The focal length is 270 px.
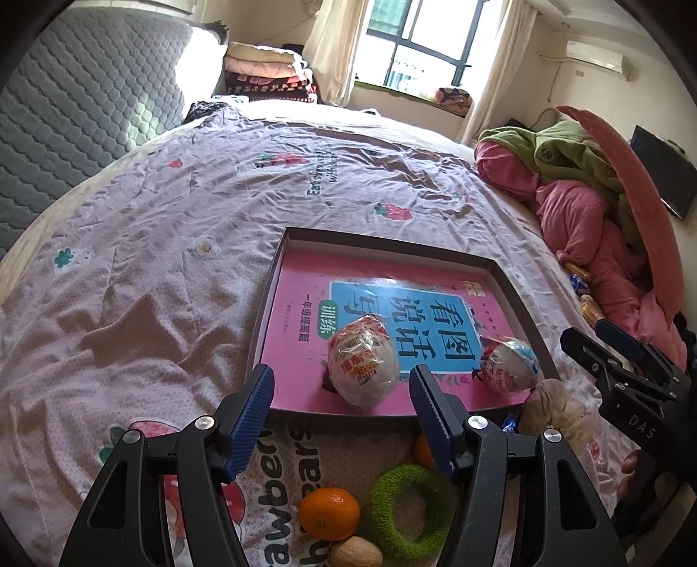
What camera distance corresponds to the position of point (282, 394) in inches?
7.79

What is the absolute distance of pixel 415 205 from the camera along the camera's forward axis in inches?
19.82

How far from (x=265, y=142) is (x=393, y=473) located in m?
0.724

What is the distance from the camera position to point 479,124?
215.7 centimetres

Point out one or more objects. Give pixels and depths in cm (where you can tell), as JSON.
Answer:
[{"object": "walnut", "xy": [355, 554]}, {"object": "shallow dark-rimmed box", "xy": [384, 244], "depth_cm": 34.1}, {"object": "red-and-white egg", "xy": [364, 371], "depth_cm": 17.3}, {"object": "green fuzzy ring", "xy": [407, 508]}]

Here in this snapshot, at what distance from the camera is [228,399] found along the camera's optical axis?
0.283 feet

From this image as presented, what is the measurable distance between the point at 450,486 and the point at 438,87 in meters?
3.160

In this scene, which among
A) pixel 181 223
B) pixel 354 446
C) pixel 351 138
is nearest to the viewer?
pixel 354 446

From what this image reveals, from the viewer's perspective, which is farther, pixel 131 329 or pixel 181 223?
pixel 181 223

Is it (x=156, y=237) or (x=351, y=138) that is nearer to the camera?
(x=156, y=237)

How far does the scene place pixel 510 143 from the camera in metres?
0.761

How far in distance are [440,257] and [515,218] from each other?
0.485 m

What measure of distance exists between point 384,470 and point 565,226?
757 millimetres

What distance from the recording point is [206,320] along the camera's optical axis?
0.233 metres

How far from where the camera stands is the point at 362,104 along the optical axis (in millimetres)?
2185

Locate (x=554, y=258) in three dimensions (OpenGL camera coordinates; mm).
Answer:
(558, 108, -547)

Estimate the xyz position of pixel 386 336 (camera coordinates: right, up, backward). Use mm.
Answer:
(31, -28, -197)

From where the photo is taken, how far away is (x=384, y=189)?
51.6cm
